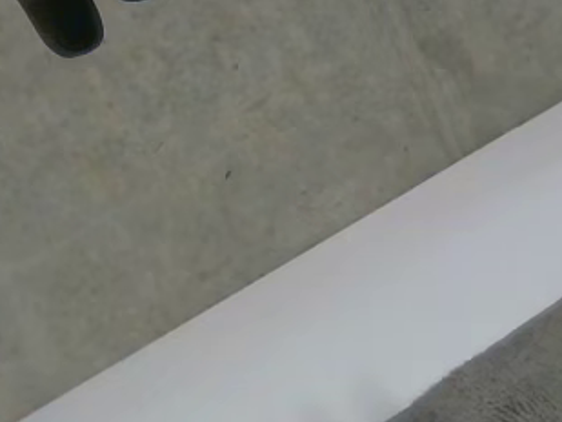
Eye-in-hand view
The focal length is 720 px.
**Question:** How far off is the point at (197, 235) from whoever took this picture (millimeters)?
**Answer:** Roughly 667 millimeters

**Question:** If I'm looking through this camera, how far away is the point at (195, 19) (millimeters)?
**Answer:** Roughly 643 millimeters

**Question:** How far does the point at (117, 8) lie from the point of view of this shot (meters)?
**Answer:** Roughly 0.629 meters

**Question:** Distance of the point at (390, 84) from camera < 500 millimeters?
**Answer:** No

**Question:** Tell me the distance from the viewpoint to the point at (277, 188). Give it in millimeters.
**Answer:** Roughly 674 millimeters

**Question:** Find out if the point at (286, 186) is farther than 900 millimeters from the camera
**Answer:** No

